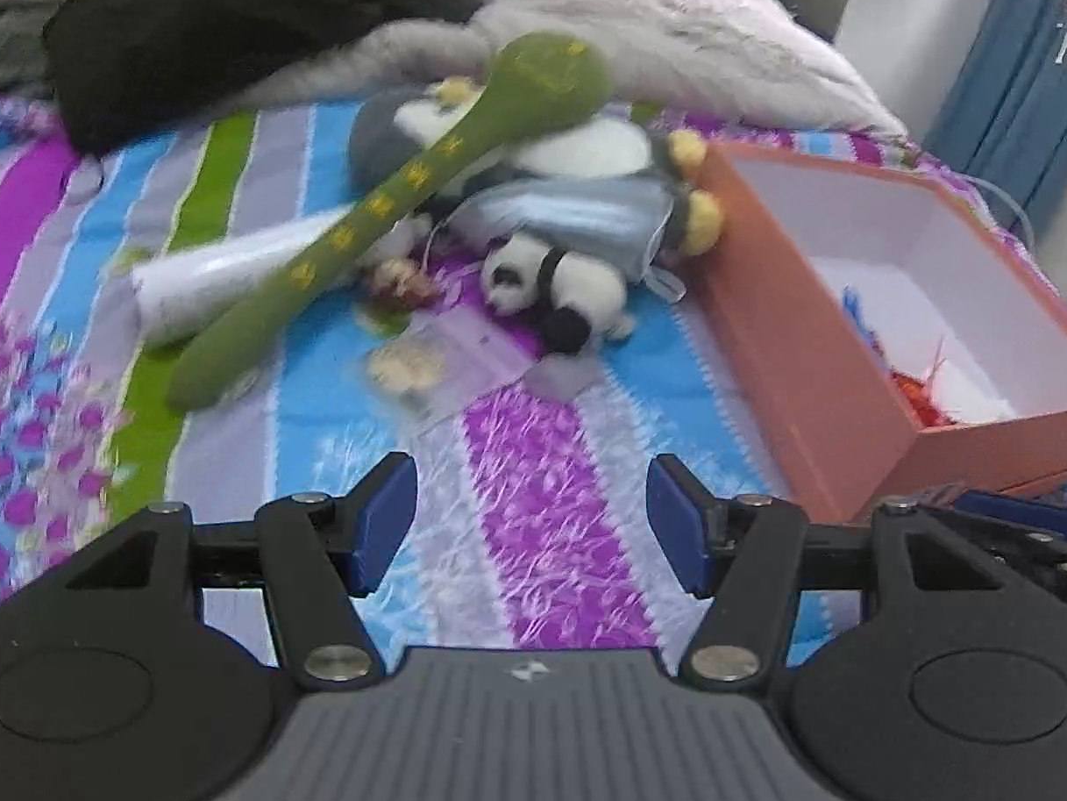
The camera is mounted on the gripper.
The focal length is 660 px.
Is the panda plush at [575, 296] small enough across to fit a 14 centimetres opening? Yes
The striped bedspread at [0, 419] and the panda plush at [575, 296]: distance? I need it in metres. 0.41 metres
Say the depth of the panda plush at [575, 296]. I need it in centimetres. 46 centimetres
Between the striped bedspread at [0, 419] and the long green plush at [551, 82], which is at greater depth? The long green plush
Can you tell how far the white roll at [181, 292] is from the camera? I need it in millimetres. 394 millimetres
